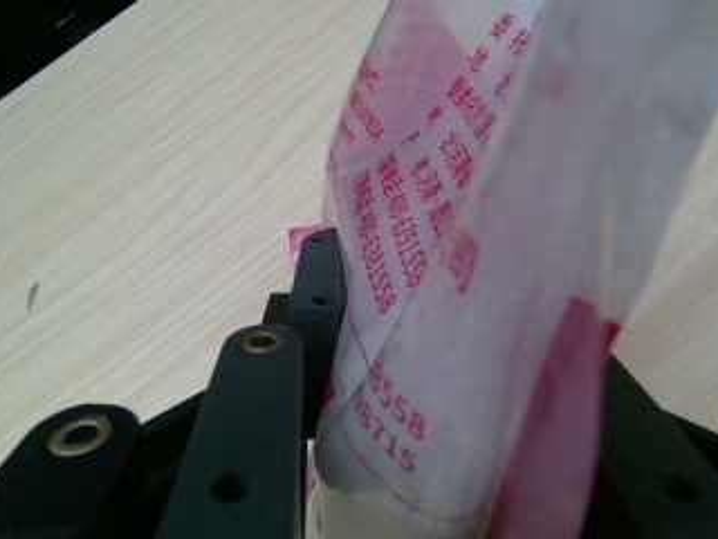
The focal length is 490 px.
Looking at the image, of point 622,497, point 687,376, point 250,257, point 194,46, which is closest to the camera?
point 622,497

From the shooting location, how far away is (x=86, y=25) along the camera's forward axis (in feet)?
5.760

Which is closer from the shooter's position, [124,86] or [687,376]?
[687,376]

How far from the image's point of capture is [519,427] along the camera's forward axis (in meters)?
0.062

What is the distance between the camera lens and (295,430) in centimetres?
6.0

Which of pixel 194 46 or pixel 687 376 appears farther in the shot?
pixel 194 46

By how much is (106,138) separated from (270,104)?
0.112 metres

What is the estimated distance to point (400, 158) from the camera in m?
0.101

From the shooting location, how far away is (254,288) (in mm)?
202

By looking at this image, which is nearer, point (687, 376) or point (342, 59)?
point (687, 376)

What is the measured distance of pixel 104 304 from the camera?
22.5 cm

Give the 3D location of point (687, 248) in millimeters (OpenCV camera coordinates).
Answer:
(106, -7, 156)

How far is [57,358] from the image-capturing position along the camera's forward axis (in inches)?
8.56

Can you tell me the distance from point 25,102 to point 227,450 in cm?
40.2

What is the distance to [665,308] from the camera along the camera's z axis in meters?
0.149

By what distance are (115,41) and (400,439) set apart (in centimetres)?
39.2

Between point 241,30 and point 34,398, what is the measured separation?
0.240 meters

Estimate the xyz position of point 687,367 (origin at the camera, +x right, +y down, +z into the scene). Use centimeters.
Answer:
(9.5, 2.8, 14.0)

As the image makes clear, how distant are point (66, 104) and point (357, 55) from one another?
21.4 cm

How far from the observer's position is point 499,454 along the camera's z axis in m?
0.063

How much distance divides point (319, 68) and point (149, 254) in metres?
0.132

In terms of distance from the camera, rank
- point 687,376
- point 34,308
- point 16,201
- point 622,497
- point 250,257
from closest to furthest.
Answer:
point 622,497
point 687,376
point 250,257
point 34,308
point 16,201

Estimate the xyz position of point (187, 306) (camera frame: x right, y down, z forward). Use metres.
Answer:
(-0.074, 0.016, 0.209)
